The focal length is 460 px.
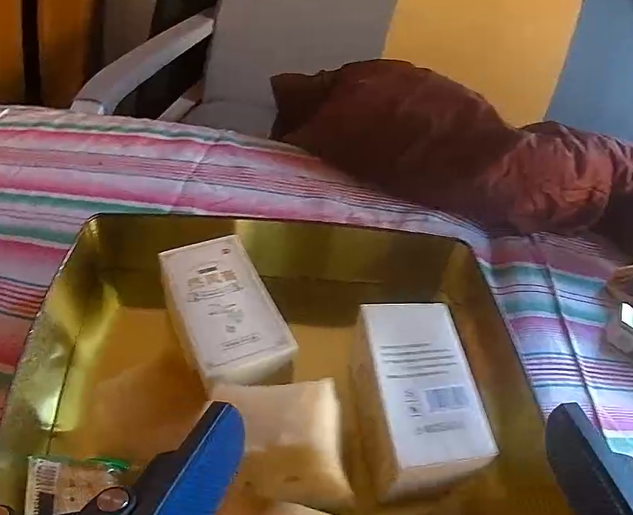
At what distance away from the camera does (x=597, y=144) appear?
15.47 inches

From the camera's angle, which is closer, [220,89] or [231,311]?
[231,311]

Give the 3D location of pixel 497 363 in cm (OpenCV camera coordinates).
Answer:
(11.1, 6.6, 26.0)

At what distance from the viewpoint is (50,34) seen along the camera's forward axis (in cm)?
92.8

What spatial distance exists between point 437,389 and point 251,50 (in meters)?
0.891

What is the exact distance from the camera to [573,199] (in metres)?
0.394

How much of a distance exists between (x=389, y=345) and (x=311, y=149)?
0.977 feet

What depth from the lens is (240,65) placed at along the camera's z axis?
0.932 meters

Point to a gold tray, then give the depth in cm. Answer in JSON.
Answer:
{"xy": [58, 326], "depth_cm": 24.3}

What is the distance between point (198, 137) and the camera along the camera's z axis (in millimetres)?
472

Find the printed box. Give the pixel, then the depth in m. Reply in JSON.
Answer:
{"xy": [223, 307], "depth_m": 0.245}

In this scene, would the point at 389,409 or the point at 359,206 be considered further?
the point at 359,206

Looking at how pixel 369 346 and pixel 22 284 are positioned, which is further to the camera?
pixel 22 284

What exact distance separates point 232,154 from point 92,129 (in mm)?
181

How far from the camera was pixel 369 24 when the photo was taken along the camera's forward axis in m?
0.845

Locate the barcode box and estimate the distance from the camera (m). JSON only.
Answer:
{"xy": [423, 395], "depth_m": 0.208}

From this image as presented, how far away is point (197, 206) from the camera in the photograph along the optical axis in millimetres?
388

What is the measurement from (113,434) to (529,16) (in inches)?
38.76

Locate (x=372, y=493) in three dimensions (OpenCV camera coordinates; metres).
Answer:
(0.027, 0.128, 0.223)

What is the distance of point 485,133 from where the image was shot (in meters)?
0.382
